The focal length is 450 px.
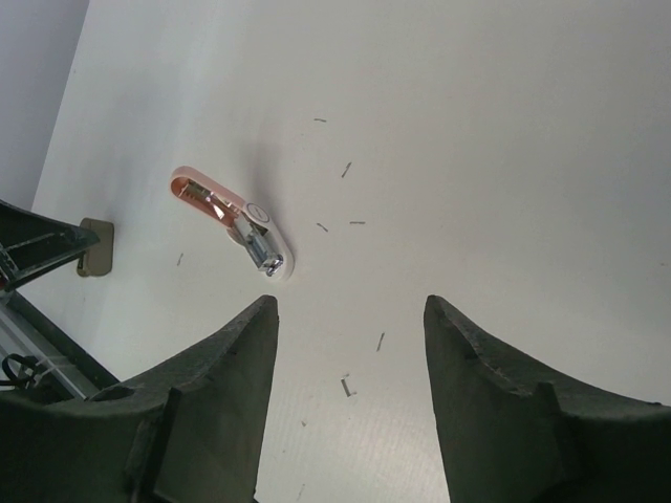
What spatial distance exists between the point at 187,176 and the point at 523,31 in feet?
0.777

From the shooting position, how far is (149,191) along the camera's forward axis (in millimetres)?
479

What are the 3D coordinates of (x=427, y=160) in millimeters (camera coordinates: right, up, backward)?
(58, 57, -281)

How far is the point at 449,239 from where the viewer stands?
0.263m

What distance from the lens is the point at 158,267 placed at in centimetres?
44.6

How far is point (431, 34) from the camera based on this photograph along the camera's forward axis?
0.294m

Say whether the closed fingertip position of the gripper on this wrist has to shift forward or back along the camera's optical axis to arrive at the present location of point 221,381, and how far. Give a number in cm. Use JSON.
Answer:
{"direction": "back", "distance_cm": 6.6}

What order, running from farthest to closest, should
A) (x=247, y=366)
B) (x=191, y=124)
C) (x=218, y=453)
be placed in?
(x=191, y=124) → (x=247, y=366) → (x=218, y=453)

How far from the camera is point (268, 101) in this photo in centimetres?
38.4

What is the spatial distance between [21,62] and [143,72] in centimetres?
28.6

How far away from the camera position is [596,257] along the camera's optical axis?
0.214 metres

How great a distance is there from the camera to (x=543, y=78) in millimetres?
243

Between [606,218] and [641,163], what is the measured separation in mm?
30

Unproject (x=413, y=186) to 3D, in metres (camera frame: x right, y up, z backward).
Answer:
(0.050, 0.041, -0.284)

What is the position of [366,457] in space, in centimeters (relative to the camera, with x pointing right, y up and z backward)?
(1.9, -12.7, -27.5)

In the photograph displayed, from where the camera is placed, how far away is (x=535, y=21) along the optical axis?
0.251 meters

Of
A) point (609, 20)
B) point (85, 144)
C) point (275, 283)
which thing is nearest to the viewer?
point (609, 20)

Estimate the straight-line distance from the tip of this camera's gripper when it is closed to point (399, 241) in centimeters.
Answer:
14.2

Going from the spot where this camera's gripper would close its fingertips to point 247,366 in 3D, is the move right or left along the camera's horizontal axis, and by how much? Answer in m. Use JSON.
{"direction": "left", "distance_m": 0.025}

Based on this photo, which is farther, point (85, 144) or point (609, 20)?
point (85, 144)

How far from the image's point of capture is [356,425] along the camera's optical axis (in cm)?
28.3

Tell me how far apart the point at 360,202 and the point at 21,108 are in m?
0.643

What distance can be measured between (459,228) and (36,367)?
0.537 meters

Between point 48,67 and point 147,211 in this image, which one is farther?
point 48,67

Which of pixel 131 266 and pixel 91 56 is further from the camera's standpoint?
pixel 91 56

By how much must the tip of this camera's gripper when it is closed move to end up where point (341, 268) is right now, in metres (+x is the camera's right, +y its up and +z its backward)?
(-0.001, 0.005, -0.160)

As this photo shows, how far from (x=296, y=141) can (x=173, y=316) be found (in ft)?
0.649
